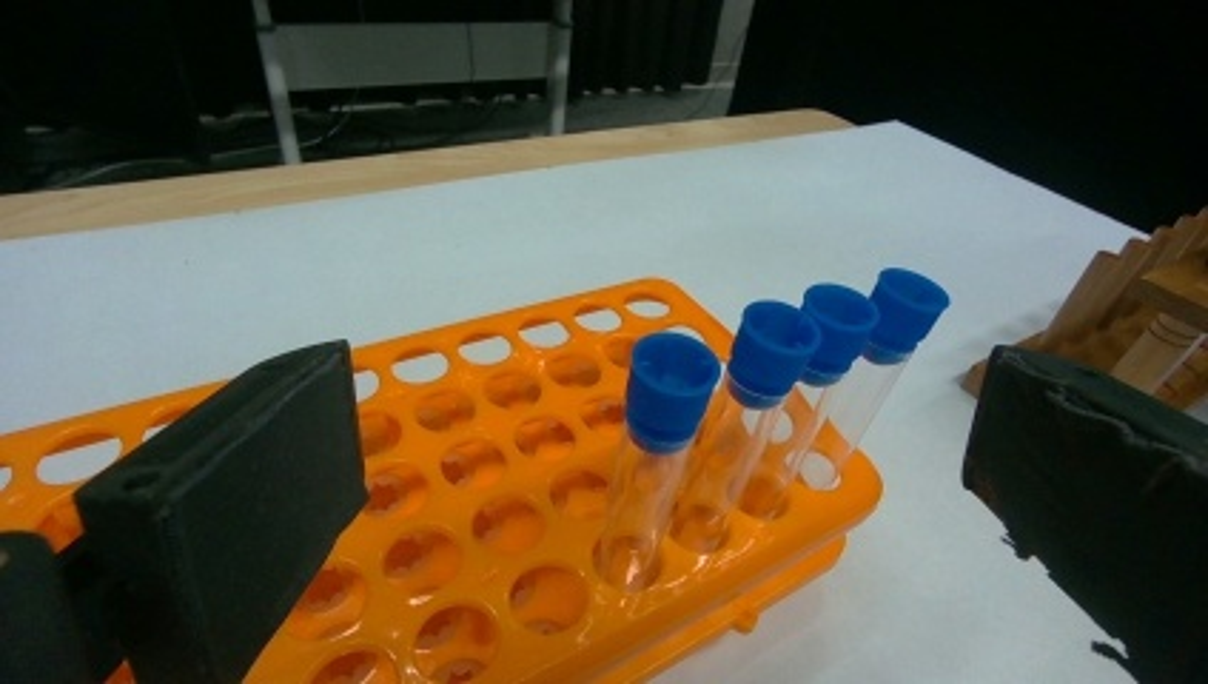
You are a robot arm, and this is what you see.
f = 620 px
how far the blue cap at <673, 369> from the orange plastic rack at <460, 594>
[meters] It comes to 0.077 meters.
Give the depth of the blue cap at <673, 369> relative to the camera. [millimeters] Estimated at 114 millimeters.
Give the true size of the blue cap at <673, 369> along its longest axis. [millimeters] Somewhere around 22 millimeters.
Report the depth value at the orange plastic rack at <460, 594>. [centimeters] Looks like 14.4 centimeters.
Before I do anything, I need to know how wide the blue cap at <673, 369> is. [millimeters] It measures about 14 millimeters.
